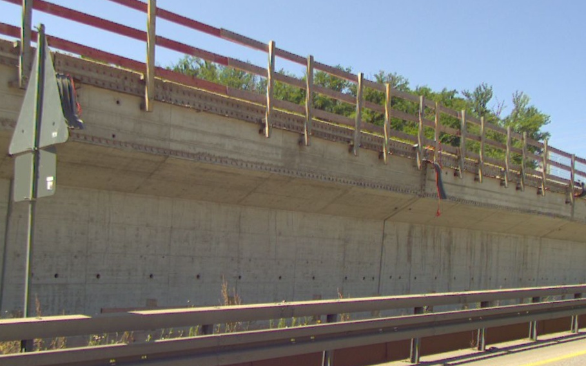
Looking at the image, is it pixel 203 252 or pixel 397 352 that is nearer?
pixel 397 352

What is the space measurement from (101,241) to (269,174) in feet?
11.4

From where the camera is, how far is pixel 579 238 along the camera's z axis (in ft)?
87.7

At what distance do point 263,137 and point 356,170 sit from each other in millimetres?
2927

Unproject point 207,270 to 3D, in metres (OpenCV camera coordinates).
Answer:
(-1.68, 1.63, 12.29)

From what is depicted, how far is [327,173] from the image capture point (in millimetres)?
13501

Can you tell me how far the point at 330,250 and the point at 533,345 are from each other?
16.9ft

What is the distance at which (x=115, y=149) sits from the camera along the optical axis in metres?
9.77

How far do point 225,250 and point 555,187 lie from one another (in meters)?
13.8

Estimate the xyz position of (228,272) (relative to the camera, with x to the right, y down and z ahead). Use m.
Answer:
(-1.30, 1.73, 12.70)

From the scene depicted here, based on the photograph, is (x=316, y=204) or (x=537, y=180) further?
(x=537, y=180)

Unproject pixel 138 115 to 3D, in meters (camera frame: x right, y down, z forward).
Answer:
(-2.44, -1.02, 10.04)

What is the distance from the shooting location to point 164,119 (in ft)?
34.1

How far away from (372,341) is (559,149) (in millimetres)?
16458

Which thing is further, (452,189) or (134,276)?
(452,189)

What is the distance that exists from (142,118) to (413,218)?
9.53 metres

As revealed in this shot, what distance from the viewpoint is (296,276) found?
1423 centimetres

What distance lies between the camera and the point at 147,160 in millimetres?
10376

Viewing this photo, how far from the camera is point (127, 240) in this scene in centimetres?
1097

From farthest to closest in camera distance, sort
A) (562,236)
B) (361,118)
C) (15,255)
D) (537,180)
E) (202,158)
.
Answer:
(562,236), (537,180), (361,118), (202,158), (15,255)

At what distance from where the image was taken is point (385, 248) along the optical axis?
55.1ft

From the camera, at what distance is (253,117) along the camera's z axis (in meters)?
12.0

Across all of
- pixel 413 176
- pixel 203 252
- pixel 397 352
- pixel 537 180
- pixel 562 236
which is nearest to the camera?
pixel 397 352
